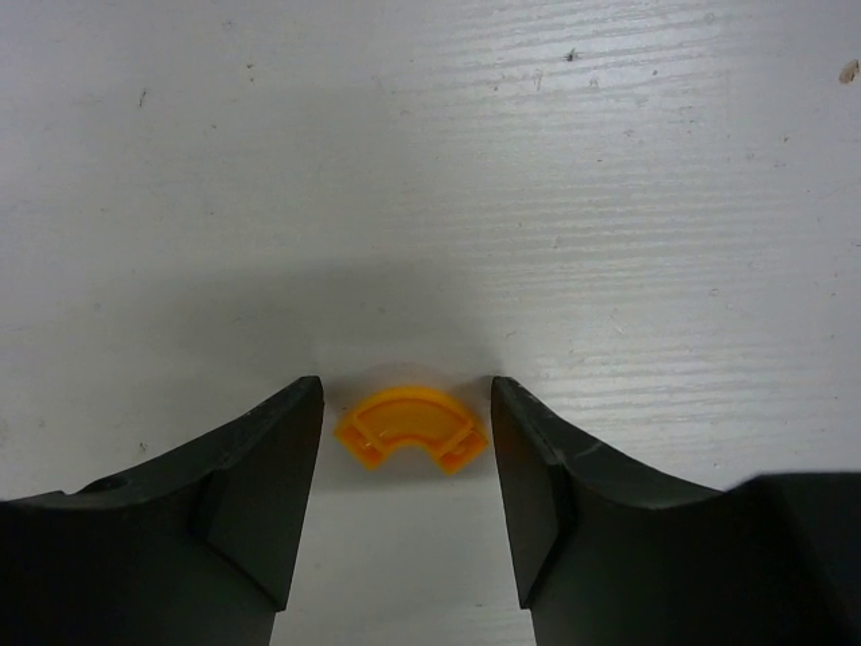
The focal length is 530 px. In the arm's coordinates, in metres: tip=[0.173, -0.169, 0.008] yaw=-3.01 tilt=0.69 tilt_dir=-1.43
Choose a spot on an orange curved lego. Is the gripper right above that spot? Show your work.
Orange curved lego: pixel (408, 416)
Where the gripper would land: (412, 387)
Gap right in the image ≈ -0.001 m
Gap up in the image ≈ -0.008 m
Image right, in the arm's axes = (cos(yaw), sin(yaw)) = (cos(-3.01), sin(-3.01)) = (-0.991, -0.131)
Image up, in the arm's axes = (-sin(yaw), cos(yaw)) = (0.131, -0.991)
Move = gap right * image right + gap up * image up = -0.001 * (-0.991, -0.131) + (-0.008) * (0.131, -0.991) = (0.000, 0.008) m
Target = tip + move = (0.173, -0.169) + (0.000, 0.008) = (0.173, -0.161) m
Distance to move = sqrt(0.000^2 + 0.008^2) = 0.008 m
Lined up (within 0.02 m)? 0.008 < 0.02, so yes
